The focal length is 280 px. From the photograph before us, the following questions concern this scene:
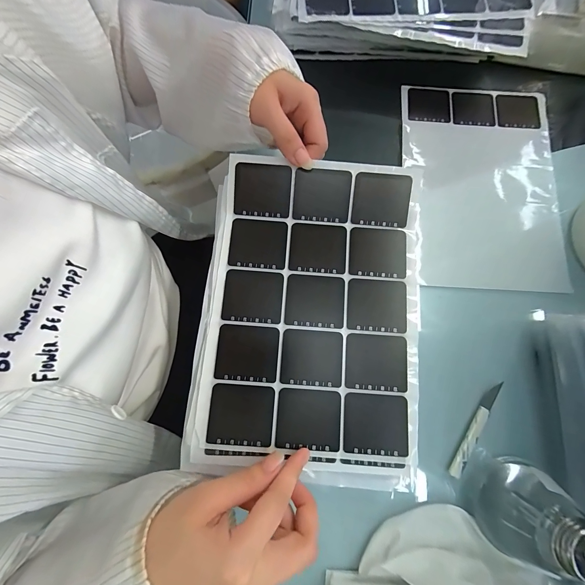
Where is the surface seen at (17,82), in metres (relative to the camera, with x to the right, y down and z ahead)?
(-0.201, -0.153, 0.203)

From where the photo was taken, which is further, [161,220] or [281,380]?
[161,220]

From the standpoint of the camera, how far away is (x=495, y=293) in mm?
319

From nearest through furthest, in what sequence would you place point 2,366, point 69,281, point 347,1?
1. point 2,366
2. point 69,281
3. point 347,1

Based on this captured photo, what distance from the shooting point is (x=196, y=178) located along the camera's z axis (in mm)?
591

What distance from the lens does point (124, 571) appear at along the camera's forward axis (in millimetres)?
168

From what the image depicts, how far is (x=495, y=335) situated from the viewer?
1.030 ft

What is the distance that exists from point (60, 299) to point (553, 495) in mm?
440

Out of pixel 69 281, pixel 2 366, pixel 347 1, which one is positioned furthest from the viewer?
pixel 347 1

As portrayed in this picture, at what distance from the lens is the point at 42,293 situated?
207 mm

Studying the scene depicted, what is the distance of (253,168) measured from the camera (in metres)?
0.272

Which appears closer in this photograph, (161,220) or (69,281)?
(69,281)

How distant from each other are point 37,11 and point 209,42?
12.4 centimetres

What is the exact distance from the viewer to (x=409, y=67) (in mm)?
379

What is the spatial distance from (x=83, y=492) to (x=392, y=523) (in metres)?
0.286

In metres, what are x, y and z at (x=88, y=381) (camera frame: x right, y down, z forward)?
(-0.173, 0.076, 0.237)

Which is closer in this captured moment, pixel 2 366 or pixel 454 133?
pixel 2 366

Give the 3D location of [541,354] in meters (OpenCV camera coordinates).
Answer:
(0.271, 0.068, 0.304)

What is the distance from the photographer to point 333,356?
0.843 feet

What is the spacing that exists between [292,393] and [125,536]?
0.479ft

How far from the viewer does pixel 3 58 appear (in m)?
0.188

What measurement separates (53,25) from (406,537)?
0.529m

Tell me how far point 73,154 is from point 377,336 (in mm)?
302
